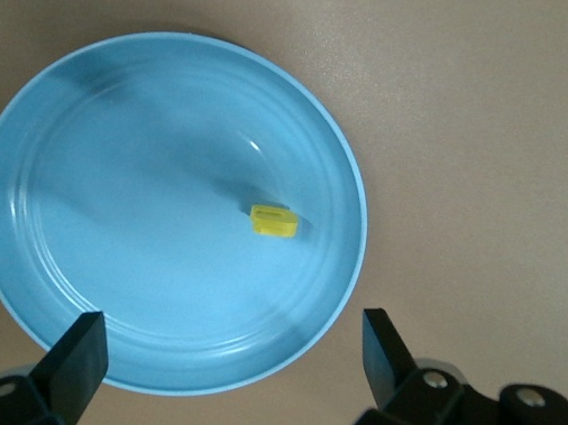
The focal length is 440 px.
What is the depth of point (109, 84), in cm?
21.3
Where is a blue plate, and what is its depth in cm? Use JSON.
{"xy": [128, 164], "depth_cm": 22.9}
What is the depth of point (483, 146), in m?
0.238
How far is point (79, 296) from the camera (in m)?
0.244
